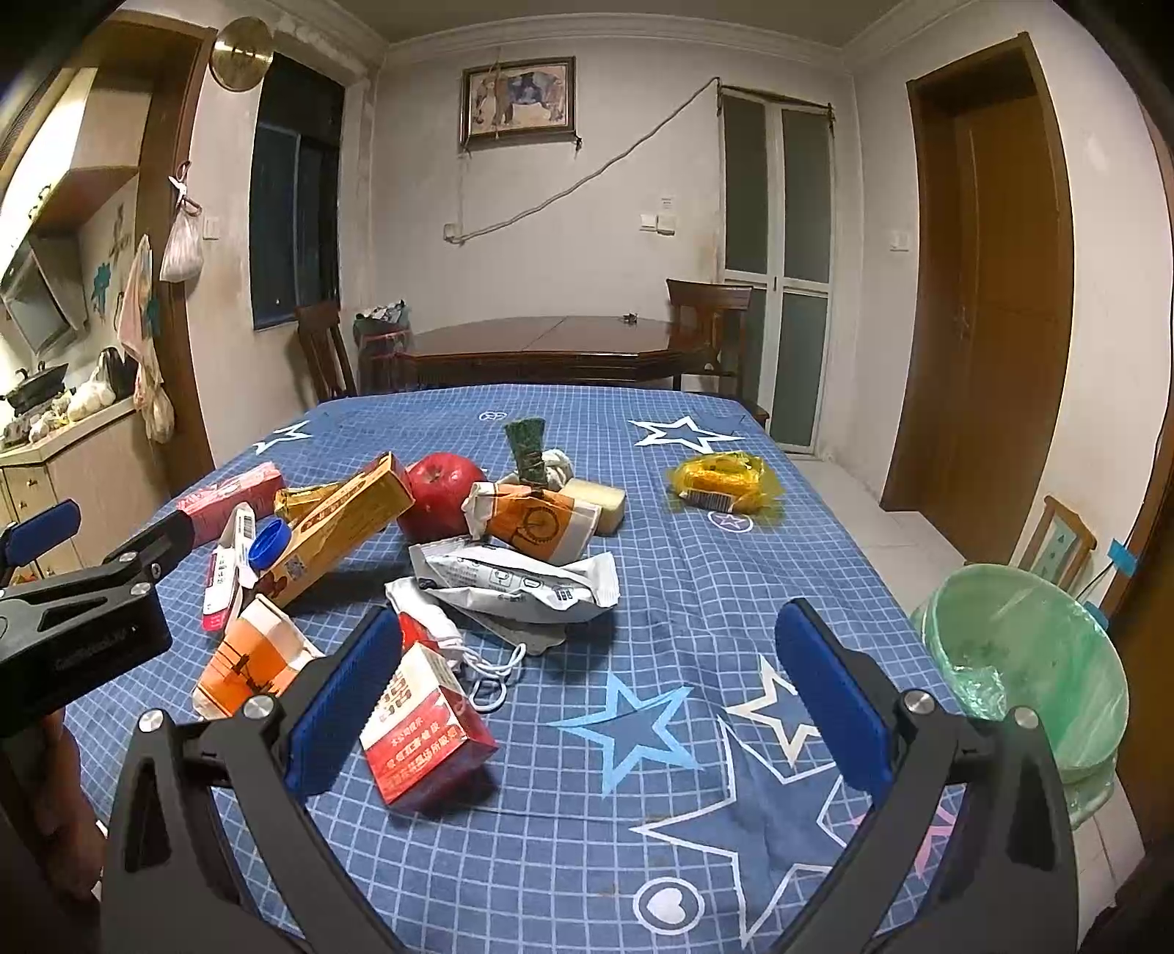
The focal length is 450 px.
What's the yellow crinkled wrapper's width? [meters] Round it. Just the number.
Answer: 0.06
From the camera, how far is the yellow crinkled wrapper? [meters] Round it. Just the number.
Answer: 0.40
